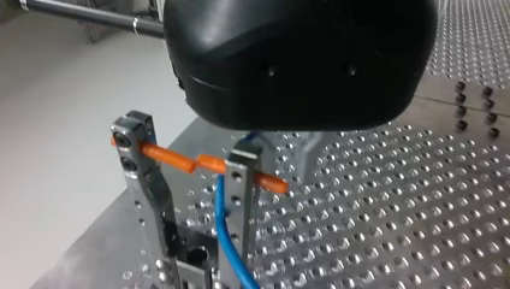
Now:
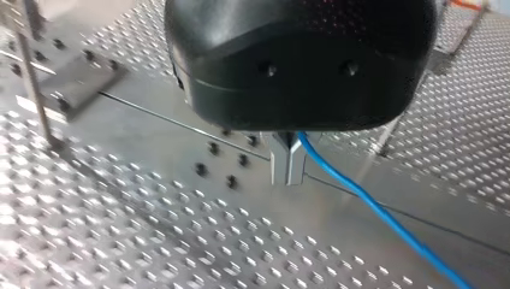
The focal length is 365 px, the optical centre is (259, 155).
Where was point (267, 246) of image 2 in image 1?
out of view
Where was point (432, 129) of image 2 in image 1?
out of view
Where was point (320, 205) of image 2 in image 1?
out of view
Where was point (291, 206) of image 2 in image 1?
out of view
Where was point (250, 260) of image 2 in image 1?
out of view
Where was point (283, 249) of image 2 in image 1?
out of view
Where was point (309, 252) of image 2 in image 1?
out of view
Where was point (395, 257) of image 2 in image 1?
out of view
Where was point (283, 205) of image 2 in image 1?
out of view
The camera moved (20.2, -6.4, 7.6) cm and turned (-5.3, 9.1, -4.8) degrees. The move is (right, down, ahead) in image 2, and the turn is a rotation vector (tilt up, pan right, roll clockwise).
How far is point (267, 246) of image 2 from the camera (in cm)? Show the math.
Match in image 1: out of view, so can't triangulate
Estimated depth ≈ 28.7 cm
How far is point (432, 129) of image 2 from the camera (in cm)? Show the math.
Match in image 1: out of view, so can't triangulate
Estimated depth ≈ 44.9 cm
